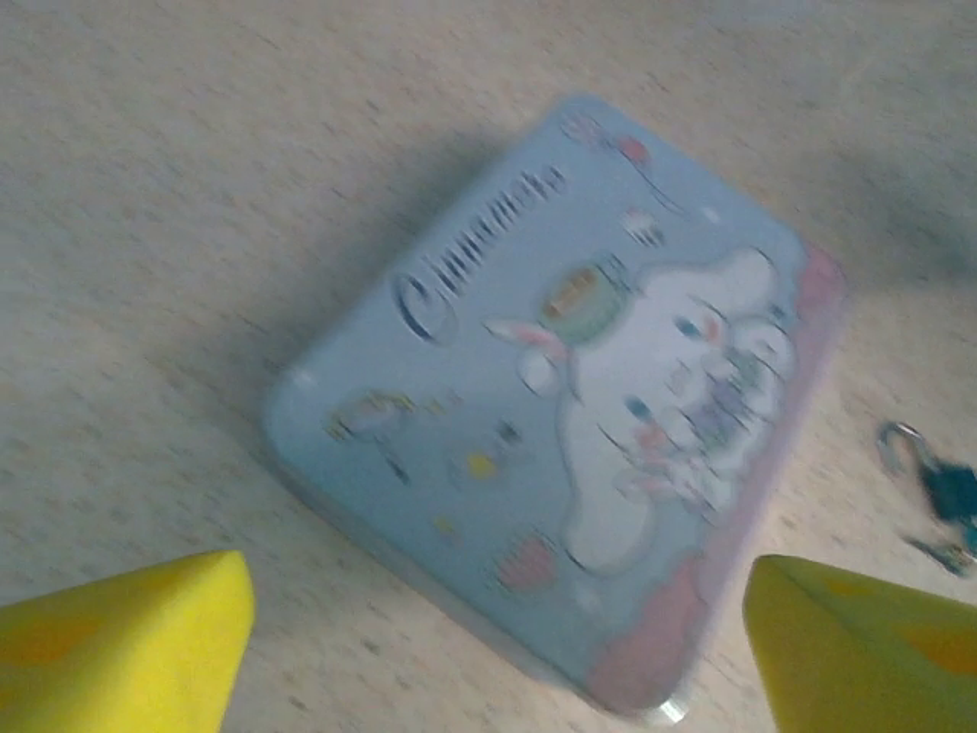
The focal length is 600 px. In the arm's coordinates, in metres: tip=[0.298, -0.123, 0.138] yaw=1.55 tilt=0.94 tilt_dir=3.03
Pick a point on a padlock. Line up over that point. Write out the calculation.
Padlock: at (950, 489)
Where the gripper would land: (465, 621)
Gap right in the picture ≈ 0.235 m
Gap up in the picture ≈ 0.066 m
Picture right, in the arm's axes = (cos(yaw), sin(yaw)) = (cos(1.55), sin(1.55)) = (0.021, 1.000)
Picture up, in the arm's axes = (-sin(yaw), cos(yaw)) = (-1.000, 0.021)
Move = gap right * picture right + gap up * picture up = 0.235 * (0.021, 1.000) + 0.066 * (-1.000, 0.021) = (-0.061, 0.236) m
New position = tip + move = (0.298, -0.123) + (-0.061, 0.236) = (0.237, 0.113) m
Length of the move = sqrt((-0.061)^2 + 0.236^2) = 0.244 m
Already lined up (within 0.02 m)? 0.244 >= 0.02, so no
